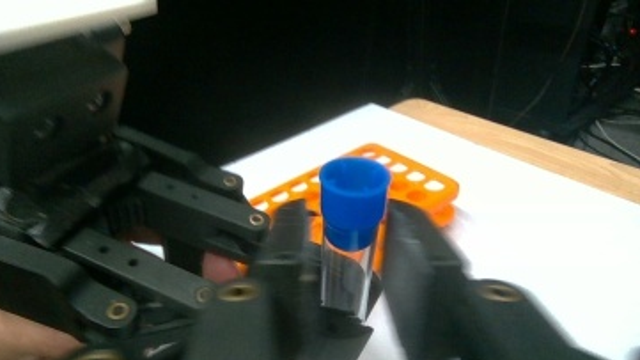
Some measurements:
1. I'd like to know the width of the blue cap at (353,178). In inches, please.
0.5 inches, roughly.
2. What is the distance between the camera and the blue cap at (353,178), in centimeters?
I'd estimate 7.7 centimeters.
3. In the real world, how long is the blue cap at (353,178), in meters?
around 0.019 meters
